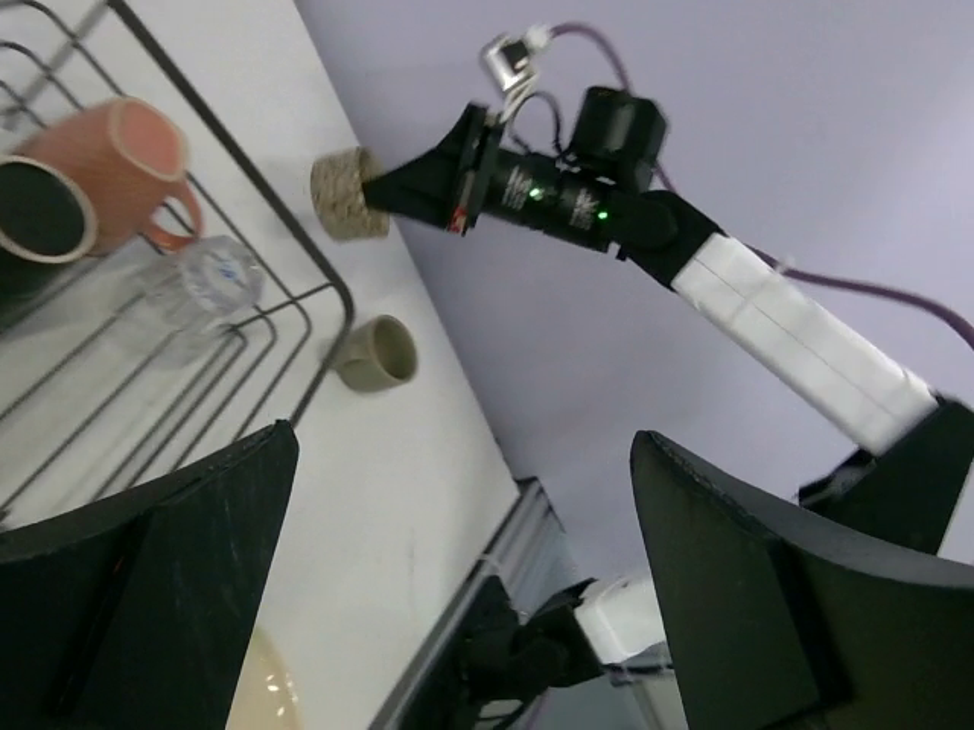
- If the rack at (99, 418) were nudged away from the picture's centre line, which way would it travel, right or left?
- left
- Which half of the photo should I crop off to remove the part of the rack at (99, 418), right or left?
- left
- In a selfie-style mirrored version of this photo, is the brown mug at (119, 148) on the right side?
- yes
